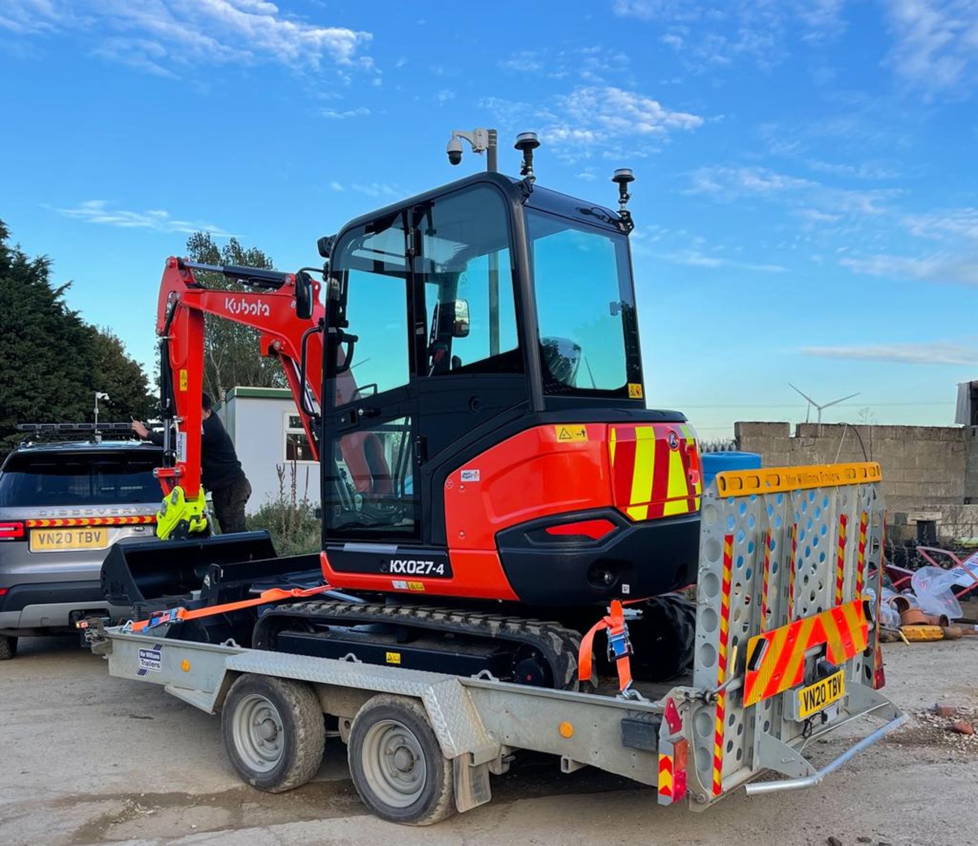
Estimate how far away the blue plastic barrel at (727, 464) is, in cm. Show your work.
Edge pixels: (702, 471), (762, 463)
Actual size ≈ 37.8 cm
Size in pixels = √((762 - 702)² + (471 - 463)²) = 61 px
Focal length ≈ 910 px
Depth = focal length · actual size / size in pixels = 910 · 37.8 / 61 = 563.9 cm
